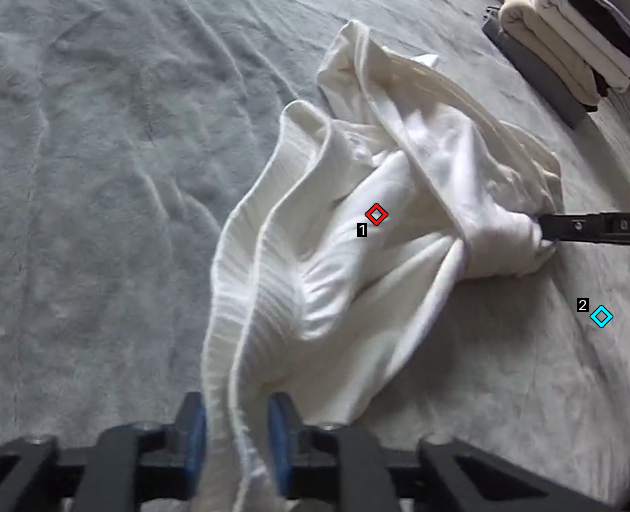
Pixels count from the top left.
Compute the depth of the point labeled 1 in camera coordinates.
212 mm

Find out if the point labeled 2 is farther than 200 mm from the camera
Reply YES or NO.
YES

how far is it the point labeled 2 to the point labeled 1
314 mm

